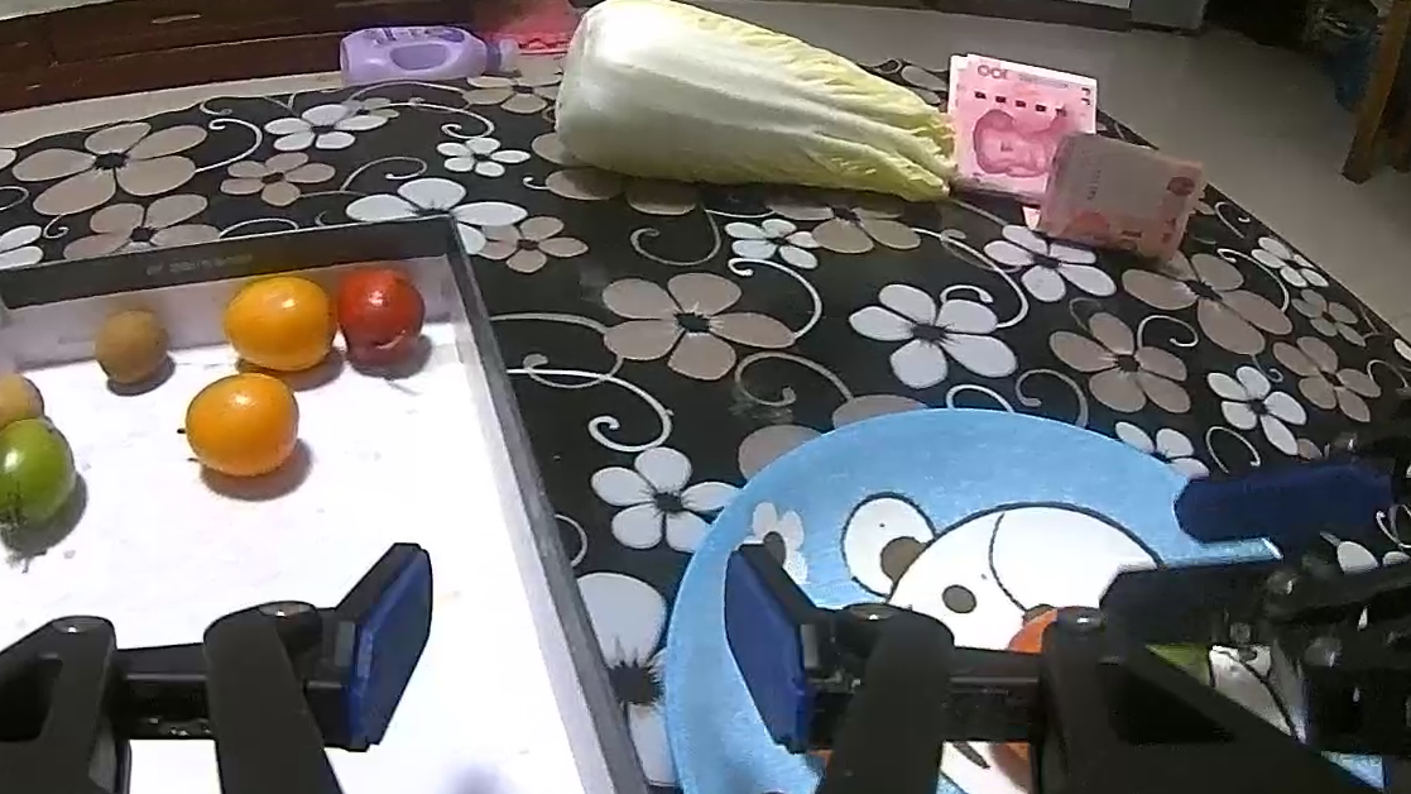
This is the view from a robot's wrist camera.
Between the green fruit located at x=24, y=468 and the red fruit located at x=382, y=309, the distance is 5.0 in.
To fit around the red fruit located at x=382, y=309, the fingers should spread 1.1 in.
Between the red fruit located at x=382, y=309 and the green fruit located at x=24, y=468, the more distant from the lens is the red fruit.
